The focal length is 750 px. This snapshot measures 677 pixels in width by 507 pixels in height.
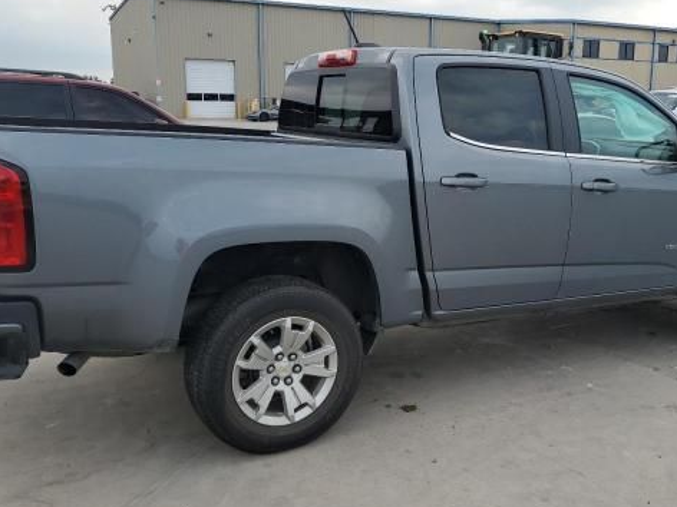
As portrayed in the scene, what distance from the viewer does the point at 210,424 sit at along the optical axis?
3.33 m

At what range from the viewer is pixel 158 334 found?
125 inches

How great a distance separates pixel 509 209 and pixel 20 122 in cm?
246

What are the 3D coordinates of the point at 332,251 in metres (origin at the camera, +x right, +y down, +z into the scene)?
(-0.03, -0.01, 3.71)

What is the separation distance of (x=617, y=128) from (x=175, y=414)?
302 cm

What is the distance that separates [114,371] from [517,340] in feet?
8.73

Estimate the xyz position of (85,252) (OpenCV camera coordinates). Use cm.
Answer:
(-99, 0, 300)

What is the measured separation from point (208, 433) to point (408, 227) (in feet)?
4.72

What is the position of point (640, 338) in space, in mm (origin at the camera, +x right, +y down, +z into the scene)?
(2152, 608, 5202)

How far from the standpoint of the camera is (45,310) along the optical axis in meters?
3.01

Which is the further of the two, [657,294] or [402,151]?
[657,294]

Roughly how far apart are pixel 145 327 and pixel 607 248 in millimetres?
2650

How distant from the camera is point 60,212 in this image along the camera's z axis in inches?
116

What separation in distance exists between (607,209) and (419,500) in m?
2.11

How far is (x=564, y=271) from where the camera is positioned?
13.7 feet

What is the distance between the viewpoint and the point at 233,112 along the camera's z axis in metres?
43.7

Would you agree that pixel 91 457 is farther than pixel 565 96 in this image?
No

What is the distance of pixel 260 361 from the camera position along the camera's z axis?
11.1 ft

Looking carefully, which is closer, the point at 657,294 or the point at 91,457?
the point at 91,457

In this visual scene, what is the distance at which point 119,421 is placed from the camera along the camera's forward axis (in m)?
3.92

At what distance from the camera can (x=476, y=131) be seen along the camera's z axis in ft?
12.8
